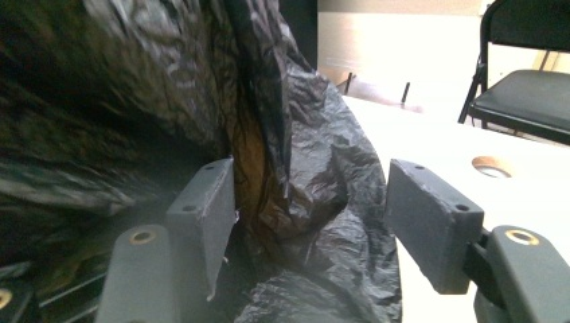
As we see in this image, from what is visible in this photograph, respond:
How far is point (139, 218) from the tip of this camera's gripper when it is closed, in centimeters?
5.9

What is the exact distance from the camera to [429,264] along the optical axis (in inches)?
3.14

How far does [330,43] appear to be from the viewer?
1838mm

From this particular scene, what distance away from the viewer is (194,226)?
63 mm

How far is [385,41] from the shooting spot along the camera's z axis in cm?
158.1

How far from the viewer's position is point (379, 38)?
5.223ft

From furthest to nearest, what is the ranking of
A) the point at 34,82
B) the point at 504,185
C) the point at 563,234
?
the point at 504,185 > the point at 563,234 > the point at 34,82

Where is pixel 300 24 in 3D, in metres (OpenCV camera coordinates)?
(0.077, -0.657, 1.407)

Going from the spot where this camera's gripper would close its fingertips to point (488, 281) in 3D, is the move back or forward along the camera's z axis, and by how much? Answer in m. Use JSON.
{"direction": "back", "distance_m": 0.048}

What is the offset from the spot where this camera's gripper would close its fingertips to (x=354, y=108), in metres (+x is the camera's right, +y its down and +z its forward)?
(0.120, -0.104, 0.429)

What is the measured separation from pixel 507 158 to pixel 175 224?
44.8 cm

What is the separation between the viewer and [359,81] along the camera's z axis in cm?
229.7

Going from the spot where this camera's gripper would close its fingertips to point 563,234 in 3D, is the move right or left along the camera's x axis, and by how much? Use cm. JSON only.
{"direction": "right", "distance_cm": 26.2}

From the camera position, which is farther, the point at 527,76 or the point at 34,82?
the point at 527,76

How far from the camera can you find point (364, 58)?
67.66 inches

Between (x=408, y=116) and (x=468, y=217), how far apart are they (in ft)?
1.526

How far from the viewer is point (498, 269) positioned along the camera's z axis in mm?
60

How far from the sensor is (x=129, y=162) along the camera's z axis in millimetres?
92

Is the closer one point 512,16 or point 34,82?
point 34,82

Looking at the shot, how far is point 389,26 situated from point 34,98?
171.0 centimetres

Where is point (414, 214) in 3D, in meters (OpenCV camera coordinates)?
(0.039, 0.016, 0.086)

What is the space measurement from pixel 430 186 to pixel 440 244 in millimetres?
16

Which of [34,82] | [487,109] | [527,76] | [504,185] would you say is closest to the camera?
[34,82]

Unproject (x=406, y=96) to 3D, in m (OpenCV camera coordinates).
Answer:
(0.828, -0.439, 1.975)

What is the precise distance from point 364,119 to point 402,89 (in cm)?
179.3
